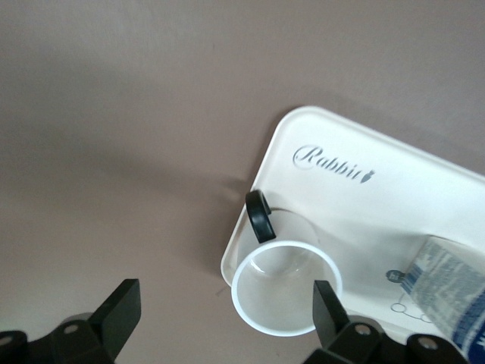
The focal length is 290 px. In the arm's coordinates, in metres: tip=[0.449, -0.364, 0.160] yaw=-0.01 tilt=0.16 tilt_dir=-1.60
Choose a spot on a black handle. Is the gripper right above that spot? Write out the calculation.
Black handle: at (258, 208)
Spot straight below the gripper: (235, 204)
Offset right in the picture ≈ 0.022 m
Offset up in the picture ≈ 0.018 m
Picture right, in the arm's axes = (cos(yaw), sin(yaw)) = (cos(-0.01), sin(-0.01)) = (1.000, -0.010)
Picture up, in the arm's axes = (-sin(yaw), cos(yaw)) = (0.010, 1.000)
Move = offset right × picture right + offset up × picture up = 0.022 × (1.000, -0.010) + 0.018 × (0.010, 1.000) = (0.022, 0.018) m
Target = tip + move = (0.449, -0.364) + (0.022, 0.018) = (0.471, -0.346) m
Length of the move = √(0.022² + 0.018²) = 0.028 m
Lined up (within 0.02 m)? 0.028 ≥ 0.02, so no
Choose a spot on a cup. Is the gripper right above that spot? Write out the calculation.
Cup: at (278, 269)
Spot straight below the gripper: (235, 204)
Offset right in the picture ≈ 0.047 m
Offset up in the picture ≈ -0.079 m
Picture right, in the arm's axes = (cos(yaw), sin(yaw)) = (cos(-0.01), sin(-0.01)) = (1.000, -0.010)
Picture up, in the arm's axes = (-sin(yaw), cos(yaw)) = (0.010, 1.000)
Move = offset right × picture right + offset up × picture up = 0.047 × (1.000, -0.010) + (-0.079) × (0.010, 1.000) = (0.046, -0.079) m
Target = tip + move = (0.449, -0.364) + (0.046, -0.079) = (0.495, -0.443) m
Length of the move = √(0.046² + (-0.079)²) = 0.091 m
Lined up (within 0.02 m)? 0.091 ≥ 0.02, so no
